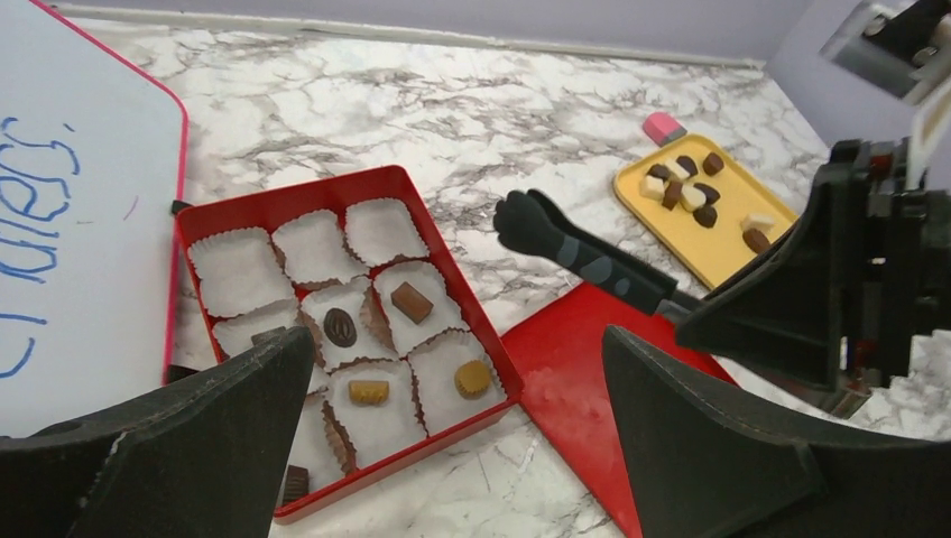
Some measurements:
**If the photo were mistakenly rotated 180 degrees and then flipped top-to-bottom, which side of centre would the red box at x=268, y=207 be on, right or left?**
Right.

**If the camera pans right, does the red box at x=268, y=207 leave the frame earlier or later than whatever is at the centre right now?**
Earlier.

